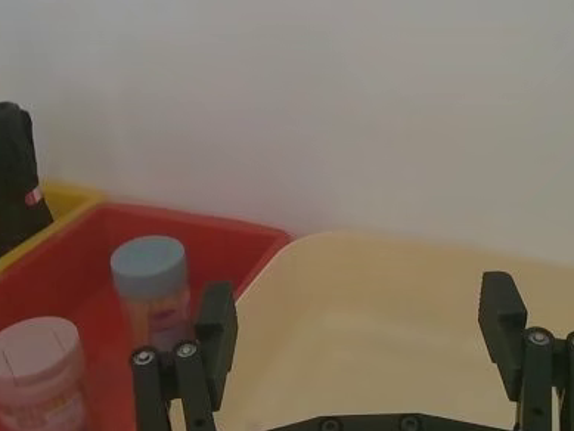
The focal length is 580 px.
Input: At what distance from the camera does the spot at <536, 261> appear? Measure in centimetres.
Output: That's 39.2 centimetres.
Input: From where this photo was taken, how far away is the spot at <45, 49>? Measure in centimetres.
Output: Around 49.8 centimetres.
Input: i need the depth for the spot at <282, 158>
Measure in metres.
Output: The camera is 0.459 metres from the spot at <282, 158>.
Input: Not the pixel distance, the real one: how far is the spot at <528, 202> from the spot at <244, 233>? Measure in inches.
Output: Around 8.3 inches.
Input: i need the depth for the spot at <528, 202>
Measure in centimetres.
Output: It's roughly 38.9 centimetres from the lens.
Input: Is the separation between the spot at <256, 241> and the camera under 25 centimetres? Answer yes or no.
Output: No.
